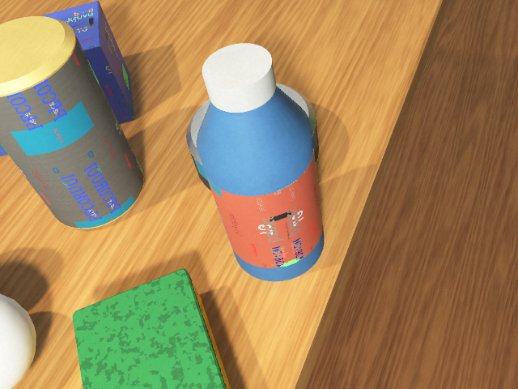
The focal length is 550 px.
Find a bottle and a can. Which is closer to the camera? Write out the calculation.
Bottle: at (260, 165), depth ≈ 24.3 cm
Can: at (63, 126), depth ≈ 29.6 cm
Depths: 24.3 < 29.6
Answer: bottle
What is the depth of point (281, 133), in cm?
24.2
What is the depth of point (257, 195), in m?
0.26
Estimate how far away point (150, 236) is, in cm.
35.1
